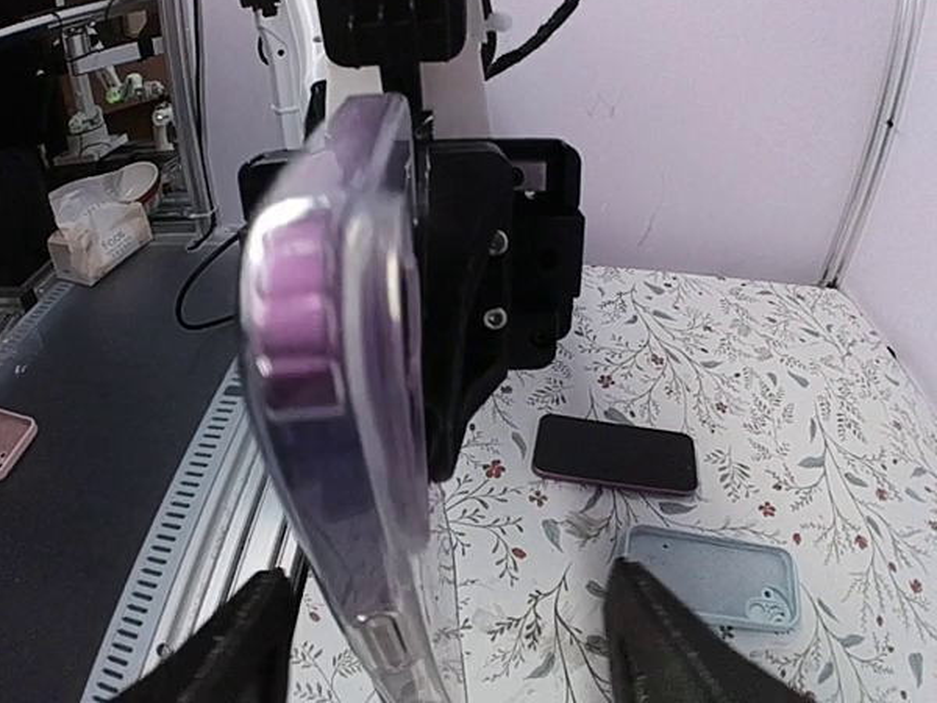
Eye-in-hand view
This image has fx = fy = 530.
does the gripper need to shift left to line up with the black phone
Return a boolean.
False
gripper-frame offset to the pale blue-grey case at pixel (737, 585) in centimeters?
Right: 22.7 cm / down: 23.3 cm / forward: 15.0 cm
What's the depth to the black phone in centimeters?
Roughly 43.9 cm
